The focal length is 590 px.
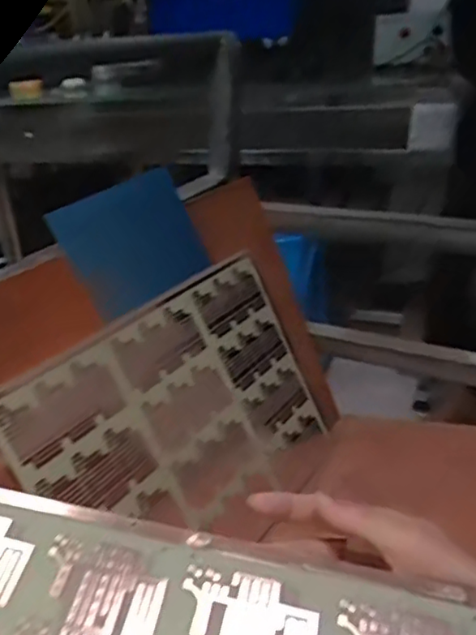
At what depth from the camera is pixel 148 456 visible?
26.31 inches

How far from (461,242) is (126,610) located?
0.756 meters

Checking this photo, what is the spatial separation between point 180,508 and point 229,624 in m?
0.396

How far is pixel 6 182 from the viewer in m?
1.672

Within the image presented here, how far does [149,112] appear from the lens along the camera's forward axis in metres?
1.500

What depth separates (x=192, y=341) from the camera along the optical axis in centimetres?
76.9

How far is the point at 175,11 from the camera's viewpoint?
1744 millimetres

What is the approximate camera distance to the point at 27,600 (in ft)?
0.992

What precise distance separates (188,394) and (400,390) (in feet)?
3.251

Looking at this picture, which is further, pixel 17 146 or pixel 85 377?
pixel 17 146

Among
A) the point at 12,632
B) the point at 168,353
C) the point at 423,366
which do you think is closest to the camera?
the point at 12,632

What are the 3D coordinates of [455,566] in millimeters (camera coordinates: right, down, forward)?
(113, 130, 307)

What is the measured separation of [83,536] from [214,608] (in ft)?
0.290

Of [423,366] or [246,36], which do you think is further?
[246,36]

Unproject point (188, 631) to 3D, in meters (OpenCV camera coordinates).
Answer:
(-0.025, 0.164, 0.292)

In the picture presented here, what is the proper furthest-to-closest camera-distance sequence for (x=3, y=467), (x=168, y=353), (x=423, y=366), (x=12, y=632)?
(x=423, y=366) → (x=168, y=353) → (x=3, y=467) → (x=12, y=632)

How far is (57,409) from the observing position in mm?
587

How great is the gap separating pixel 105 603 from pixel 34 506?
0.265ft

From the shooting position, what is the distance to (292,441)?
0.895 m

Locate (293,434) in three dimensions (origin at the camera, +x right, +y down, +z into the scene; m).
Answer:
(0.085, 0.179, 0.900)

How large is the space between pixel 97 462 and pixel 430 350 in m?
0.598

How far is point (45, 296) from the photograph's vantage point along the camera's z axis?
0.600 meters

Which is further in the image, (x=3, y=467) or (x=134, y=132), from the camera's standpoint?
(x=134, y=132)
